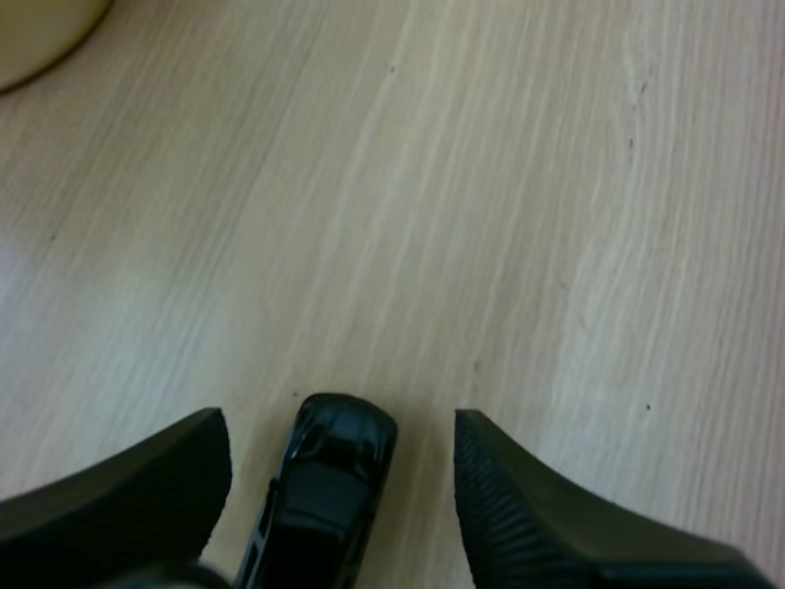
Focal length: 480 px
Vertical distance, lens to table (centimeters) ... 14.1
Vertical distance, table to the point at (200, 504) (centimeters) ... 2.6
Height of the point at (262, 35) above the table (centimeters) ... 0.0
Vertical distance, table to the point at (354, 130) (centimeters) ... 0.0
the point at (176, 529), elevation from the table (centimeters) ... 3.7
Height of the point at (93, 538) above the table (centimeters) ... 6.2
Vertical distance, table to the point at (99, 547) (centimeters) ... 6.0
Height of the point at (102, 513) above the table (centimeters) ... 6.1
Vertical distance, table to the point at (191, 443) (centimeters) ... 3.2
